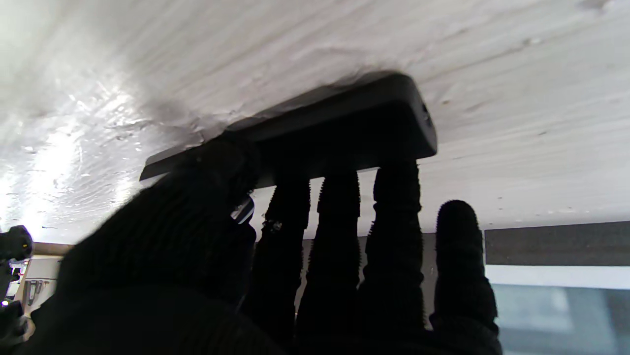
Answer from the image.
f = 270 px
Q: Tell me the distance between the camera and point 220,18. Tell me briefly.
A: About 0.060 metres from the camera.
Q: How far does point 188,110 sit from point 220,18? Tell me briefly.
A: Roughly 0.044 metres.
Q: Let me check the distance from point 283,126 to point 567,308. Tell me briefly.
A: Straight line: 0.480 metres.
